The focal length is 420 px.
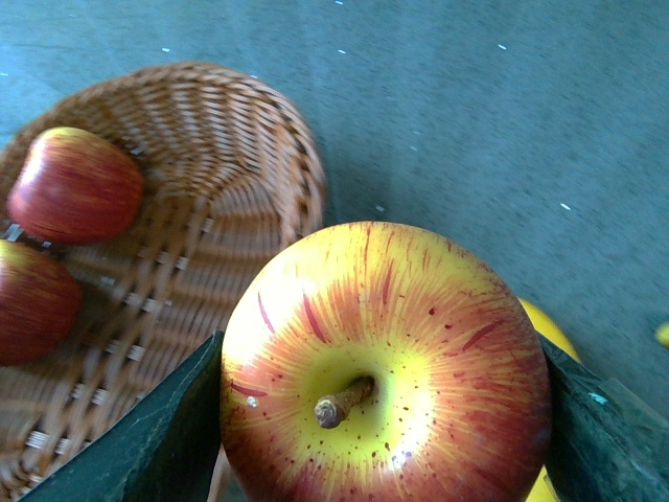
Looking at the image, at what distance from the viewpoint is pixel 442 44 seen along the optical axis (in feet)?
1.206

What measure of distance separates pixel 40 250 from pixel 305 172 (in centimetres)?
20.3

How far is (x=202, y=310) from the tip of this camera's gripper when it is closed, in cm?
18.3

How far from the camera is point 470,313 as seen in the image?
7.2cm

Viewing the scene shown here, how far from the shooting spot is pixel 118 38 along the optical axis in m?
0.434

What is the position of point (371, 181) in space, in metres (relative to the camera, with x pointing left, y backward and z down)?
(-0.028, -0.311, -0.056)

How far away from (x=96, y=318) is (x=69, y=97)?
0.515 ft

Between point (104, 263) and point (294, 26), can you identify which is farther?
point (294, 26)

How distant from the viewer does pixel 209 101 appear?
291 millimetres

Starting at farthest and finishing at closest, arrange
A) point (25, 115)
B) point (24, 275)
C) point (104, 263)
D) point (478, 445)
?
1. point (25, 115)
2. point (104, 263)
3. point (24, 275)
4. point (478, 445)

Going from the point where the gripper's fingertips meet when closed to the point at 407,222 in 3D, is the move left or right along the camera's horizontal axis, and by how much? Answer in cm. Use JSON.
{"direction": "right", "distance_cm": 4.3}

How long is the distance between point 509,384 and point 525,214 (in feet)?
0.796

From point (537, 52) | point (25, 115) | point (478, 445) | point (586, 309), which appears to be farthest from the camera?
point (25, 115)

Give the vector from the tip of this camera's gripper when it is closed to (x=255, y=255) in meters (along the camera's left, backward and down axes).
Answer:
(0.060, -0.171, -0.022)

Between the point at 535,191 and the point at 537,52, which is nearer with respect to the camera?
the point at 535,191

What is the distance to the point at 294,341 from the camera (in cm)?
7.5

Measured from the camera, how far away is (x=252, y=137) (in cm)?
28.9

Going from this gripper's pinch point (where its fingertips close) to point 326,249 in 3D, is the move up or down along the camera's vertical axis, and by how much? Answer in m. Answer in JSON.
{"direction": "up", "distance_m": 0.023}

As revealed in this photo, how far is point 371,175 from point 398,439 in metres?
0.259

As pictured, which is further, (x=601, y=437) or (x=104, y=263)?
(x=104, y=263)

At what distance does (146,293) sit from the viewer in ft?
0.889

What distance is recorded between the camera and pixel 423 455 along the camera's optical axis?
6.9 centimetres

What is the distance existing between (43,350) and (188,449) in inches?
8.78

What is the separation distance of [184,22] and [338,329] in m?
0.467

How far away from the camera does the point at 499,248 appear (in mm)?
276

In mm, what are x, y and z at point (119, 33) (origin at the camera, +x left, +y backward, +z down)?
(226, -437, -236)

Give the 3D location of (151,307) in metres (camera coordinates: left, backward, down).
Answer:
(0.117, -0.267, 0.033)
